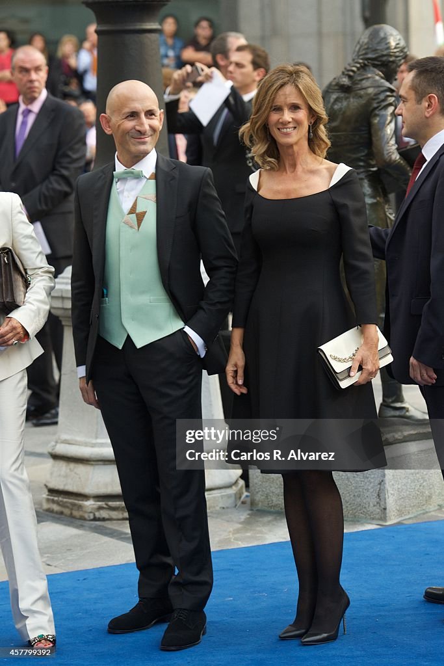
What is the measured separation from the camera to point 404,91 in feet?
28.7

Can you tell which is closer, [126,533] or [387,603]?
[387,603]

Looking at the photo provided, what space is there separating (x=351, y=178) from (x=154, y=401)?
110 centimetres

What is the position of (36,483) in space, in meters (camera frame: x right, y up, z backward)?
(-1.13, -0.91, -13.95)

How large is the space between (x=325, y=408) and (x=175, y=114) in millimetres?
6340

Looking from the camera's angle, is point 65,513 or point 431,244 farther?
point 65,513

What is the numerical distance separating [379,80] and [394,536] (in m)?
3.12

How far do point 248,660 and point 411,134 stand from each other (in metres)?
2.13

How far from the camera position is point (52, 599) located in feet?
32.3

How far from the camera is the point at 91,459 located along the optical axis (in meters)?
12.5

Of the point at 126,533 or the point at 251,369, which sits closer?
the point at 251,369

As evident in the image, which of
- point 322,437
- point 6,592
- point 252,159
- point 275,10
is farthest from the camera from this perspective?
point 275,10

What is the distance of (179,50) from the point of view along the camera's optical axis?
3553cm

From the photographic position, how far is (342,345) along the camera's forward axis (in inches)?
327

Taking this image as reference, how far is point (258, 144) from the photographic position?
8.62 meters

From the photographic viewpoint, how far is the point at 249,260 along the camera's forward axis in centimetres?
865

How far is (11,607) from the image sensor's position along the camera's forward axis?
873 centimetres

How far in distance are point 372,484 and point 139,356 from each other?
361cm

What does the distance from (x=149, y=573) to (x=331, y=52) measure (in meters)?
25.4

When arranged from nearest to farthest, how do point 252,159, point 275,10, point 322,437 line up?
1. point 322,437
2. point 252,159
3. point 275,10

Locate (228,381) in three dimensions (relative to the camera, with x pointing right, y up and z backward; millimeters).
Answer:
(25, -186, -8828)

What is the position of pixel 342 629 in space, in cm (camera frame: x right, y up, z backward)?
(46, -114, -887)

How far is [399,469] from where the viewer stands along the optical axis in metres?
12.1
